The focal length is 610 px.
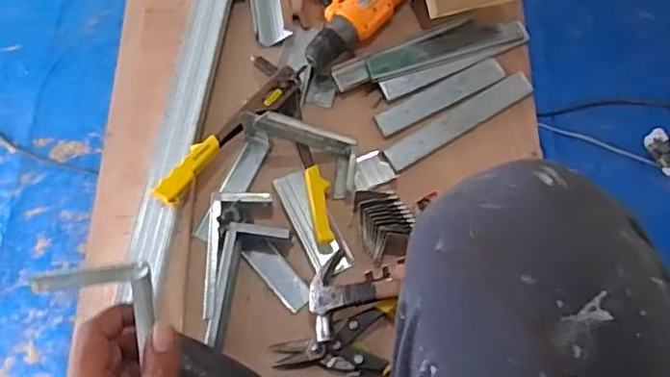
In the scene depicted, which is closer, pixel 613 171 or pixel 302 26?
pixel 302 26

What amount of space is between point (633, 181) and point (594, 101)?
0.259 meters

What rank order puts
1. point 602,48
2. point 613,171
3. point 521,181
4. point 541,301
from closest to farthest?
point 541,301 < point 521,181 < point 613,171 < point 602,48

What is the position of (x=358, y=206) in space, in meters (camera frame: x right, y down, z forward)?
(0.030, 0.022, 0.773)

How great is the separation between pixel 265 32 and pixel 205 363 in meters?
0.504

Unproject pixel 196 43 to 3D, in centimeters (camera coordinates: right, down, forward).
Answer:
(-19.4, -20.3, 86.0)

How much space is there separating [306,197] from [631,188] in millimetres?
1050

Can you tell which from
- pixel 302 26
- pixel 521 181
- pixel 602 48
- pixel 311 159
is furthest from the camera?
pixel 602 48

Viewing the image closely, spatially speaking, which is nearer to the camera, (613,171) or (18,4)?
(613,171)

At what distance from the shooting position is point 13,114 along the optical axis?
5.501 ft

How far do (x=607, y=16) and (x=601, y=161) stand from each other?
1.509ft

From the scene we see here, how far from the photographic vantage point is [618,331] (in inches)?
11.42

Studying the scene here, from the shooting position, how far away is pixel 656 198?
4.965 feet

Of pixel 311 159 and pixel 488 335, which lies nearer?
pixel 488 335

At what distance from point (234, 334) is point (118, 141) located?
31.6 centimetres

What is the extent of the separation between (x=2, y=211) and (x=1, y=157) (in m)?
0.152

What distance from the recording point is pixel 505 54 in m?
0.879

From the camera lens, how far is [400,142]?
82.8 centimetres

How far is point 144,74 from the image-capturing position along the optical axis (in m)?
0.887

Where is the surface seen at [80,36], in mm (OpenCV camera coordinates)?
(-736, -441, 1769)

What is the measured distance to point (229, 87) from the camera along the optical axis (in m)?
0.868

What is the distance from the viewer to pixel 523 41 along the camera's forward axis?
0.880m

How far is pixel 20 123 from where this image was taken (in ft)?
5.482
